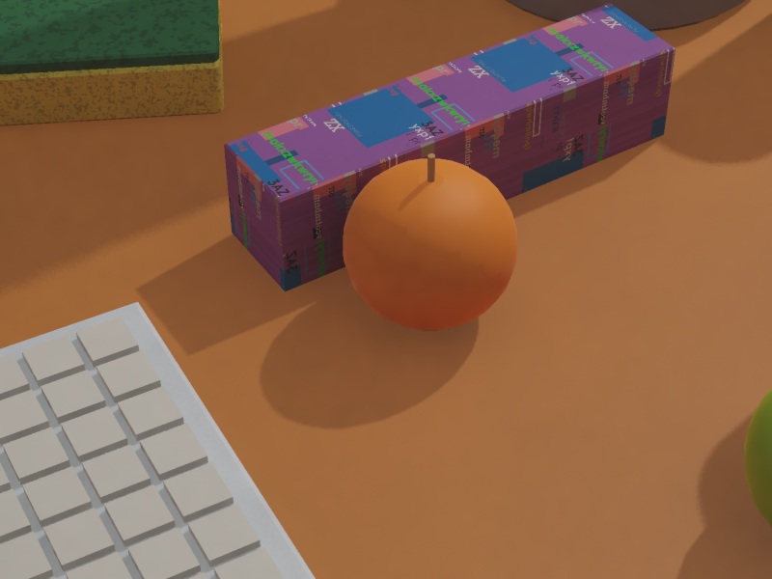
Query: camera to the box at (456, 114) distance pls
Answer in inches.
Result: 22.8
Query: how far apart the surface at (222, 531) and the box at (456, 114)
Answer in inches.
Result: 7.6
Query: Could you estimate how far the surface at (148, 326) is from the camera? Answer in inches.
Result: 21.1
